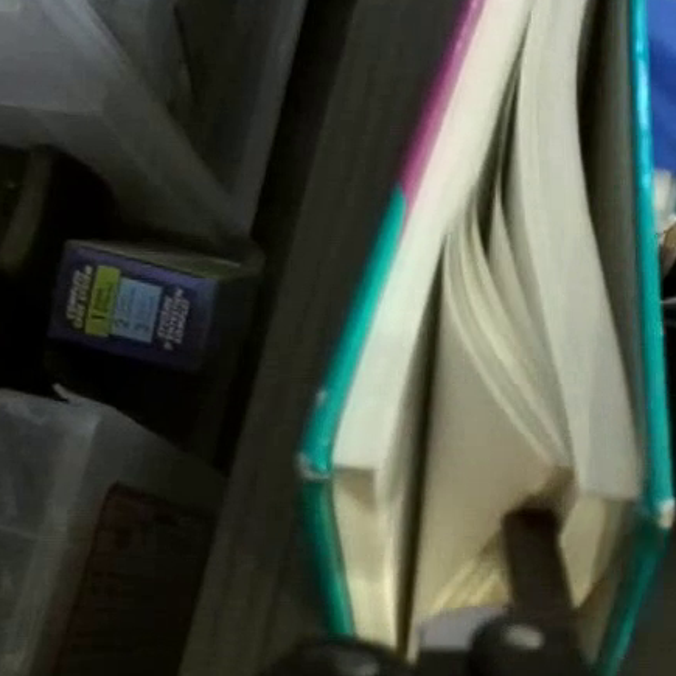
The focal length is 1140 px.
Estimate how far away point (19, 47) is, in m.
0.34
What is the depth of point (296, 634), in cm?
19.6
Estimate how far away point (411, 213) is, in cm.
17.2
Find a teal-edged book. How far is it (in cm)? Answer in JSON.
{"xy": [488, 414], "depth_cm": 16.2}
